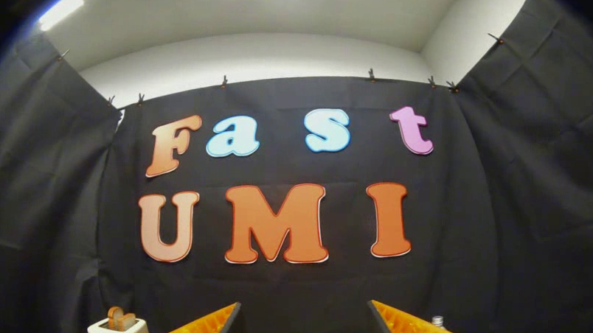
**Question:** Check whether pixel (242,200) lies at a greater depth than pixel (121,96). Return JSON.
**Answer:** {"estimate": false}

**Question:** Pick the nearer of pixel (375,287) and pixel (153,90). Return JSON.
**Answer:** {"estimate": "pixel (375,287)"}

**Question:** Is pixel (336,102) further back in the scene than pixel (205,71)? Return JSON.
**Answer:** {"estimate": false}

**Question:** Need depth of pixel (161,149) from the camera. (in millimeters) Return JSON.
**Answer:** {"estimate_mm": 962}

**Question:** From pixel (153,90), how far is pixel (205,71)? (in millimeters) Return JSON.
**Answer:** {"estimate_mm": 446}

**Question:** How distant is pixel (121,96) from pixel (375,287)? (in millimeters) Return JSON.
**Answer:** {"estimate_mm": 2328}

